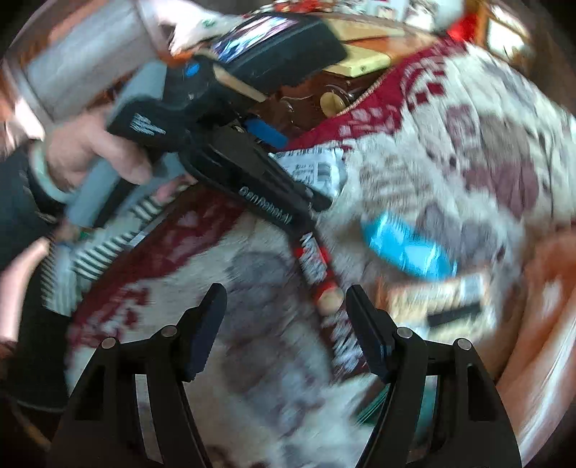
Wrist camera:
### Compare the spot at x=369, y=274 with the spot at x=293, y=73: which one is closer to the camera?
the spot at x=293, y=73

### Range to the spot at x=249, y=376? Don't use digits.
thirteen centimetres

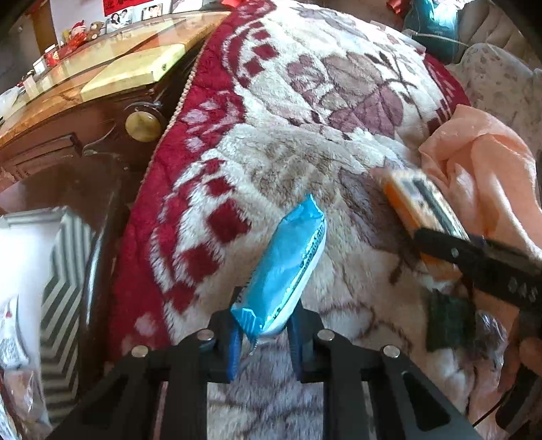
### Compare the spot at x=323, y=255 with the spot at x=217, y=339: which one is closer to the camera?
the spot at x=217, y=339

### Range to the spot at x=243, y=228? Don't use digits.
fifteen centimetres

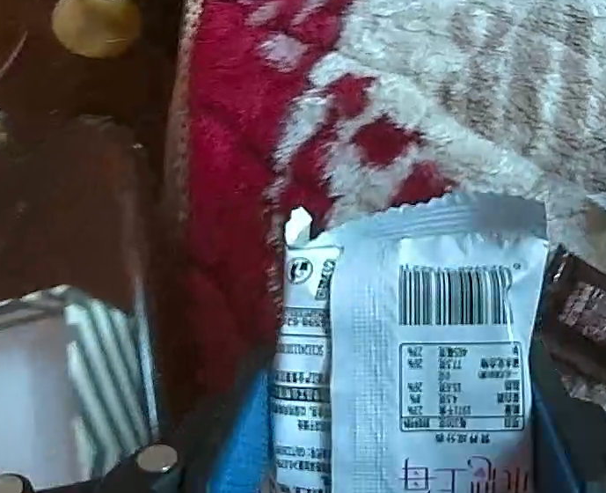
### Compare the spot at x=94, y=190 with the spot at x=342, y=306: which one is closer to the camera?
the spot at x=342, y=306

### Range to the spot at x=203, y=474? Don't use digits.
eight centimetres

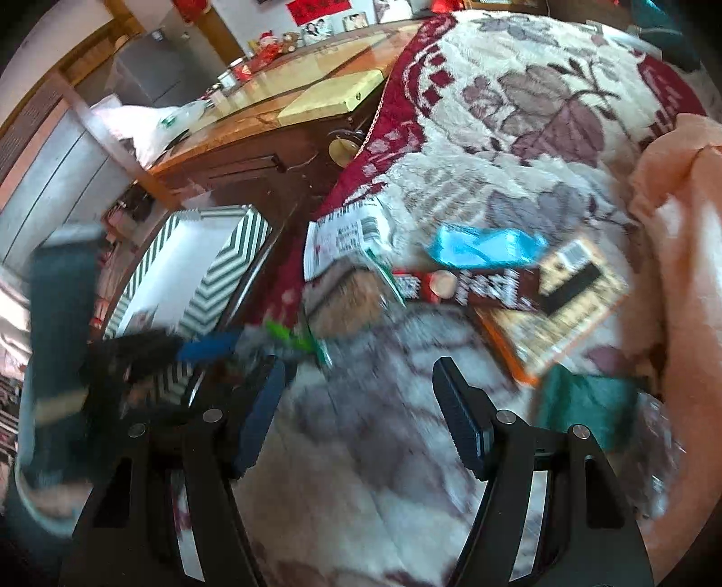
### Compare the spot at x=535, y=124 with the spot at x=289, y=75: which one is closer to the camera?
the spot at x=535, y=124

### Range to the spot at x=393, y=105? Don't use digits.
thirty-one centimetres

